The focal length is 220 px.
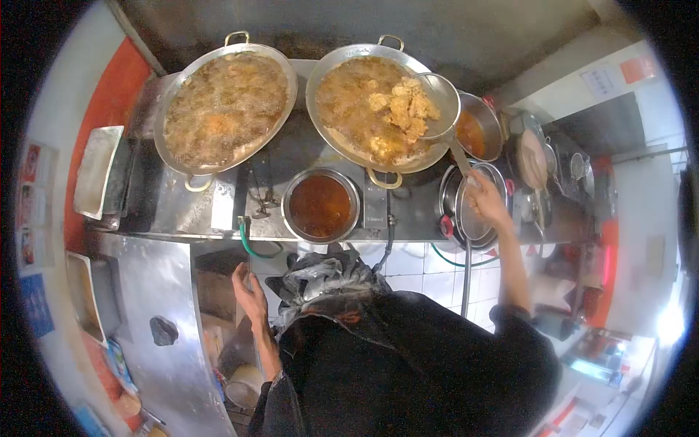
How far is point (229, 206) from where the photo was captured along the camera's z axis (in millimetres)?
666

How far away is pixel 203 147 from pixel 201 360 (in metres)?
0.670

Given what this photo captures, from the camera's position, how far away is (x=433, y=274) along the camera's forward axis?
5.354ft

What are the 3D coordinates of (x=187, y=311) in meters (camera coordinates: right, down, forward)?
(-0.506, 0.274, 0.482)

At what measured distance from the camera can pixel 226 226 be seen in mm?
665

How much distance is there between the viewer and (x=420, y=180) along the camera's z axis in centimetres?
80.4

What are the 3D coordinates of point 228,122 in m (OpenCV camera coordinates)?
(-0.366, -0.277, 0.518)

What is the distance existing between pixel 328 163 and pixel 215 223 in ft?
1.504

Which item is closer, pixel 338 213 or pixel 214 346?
pixel 338 213

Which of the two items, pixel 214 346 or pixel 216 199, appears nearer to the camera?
pixel 216 199

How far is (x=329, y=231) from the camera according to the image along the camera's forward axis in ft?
2.403

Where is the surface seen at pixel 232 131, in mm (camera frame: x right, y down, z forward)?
(-349, -248, 520)

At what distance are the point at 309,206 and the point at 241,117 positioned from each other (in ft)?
1.199

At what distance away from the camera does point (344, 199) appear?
754mm

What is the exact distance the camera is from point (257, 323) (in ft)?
1.483

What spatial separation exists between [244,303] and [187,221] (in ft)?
1.564

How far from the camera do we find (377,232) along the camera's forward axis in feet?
2.554

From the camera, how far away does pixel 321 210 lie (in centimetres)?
74.1

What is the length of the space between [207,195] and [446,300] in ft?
6.070

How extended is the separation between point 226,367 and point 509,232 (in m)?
1.531
